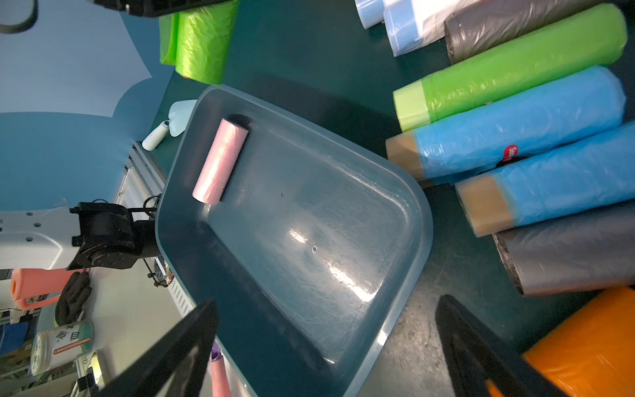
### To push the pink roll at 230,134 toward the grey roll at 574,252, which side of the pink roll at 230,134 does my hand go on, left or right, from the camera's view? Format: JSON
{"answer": "left"}

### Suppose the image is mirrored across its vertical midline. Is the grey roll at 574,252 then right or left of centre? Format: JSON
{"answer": "left"}

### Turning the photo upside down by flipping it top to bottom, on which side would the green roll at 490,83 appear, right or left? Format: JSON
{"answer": "right"}

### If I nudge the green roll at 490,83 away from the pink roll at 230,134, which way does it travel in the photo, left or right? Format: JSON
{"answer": "right"}

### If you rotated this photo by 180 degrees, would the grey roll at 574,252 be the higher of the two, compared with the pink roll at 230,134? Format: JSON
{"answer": "yes"}

